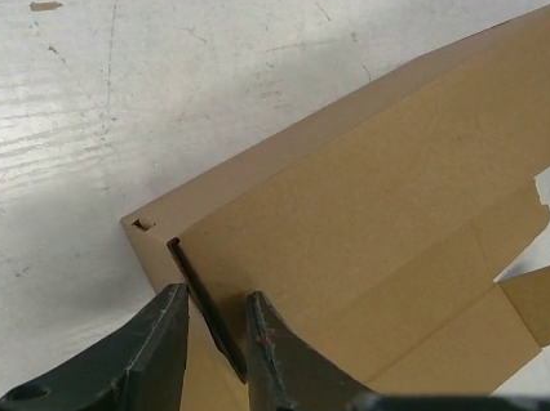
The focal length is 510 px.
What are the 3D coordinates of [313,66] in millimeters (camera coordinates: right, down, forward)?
(18, -68, 256)

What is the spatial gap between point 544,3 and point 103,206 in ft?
0.924

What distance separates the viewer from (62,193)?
0.681 feet

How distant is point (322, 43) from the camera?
0.258 metres

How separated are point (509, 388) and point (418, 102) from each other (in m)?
0.243

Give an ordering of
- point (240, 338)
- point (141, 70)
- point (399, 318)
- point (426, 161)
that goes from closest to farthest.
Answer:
point (240, 338) → point (426, 161) → point (141, 70) → point (399, 318)

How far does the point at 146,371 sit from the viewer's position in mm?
82

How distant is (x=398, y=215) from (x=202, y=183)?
0.267 feet

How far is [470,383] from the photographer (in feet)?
0.952

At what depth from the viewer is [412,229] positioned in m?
0.165

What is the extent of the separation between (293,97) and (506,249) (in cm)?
15.4

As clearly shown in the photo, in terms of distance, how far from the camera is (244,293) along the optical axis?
0.477 feet

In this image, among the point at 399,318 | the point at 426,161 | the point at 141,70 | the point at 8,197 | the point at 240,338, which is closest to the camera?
the point at 240,338

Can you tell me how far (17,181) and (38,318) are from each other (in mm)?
59

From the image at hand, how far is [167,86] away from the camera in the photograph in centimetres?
22.5

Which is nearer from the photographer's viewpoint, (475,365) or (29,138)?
(29,138)

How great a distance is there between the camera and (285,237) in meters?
0.151

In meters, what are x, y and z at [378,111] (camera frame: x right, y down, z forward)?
(0.032, -0.029, 0.162)

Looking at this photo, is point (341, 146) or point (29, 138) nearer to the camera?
point (341, 146)

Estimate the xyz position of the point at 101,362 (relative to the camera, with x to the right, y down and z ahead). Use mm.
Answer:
(-30, 27, 85)

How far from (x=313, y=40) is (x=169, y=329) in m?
0.187

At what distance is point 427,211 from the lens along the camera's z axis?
0.167m

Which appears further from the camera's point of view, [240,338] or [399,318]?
[399,318]
